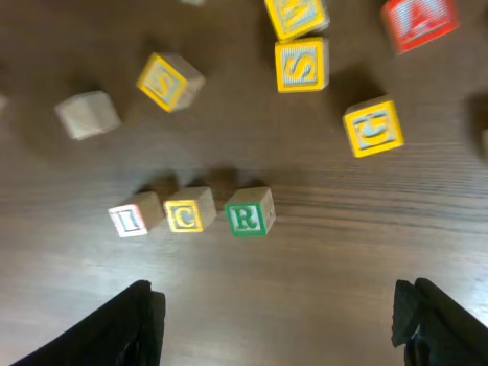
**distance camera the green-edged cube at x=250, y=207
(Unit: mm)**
264

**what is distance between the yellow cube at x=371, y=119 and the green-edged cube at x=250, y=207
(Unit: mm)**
110

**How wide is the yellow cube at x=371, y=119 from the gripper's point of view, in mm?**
31

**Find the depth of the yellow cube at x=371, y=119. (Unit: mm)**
215

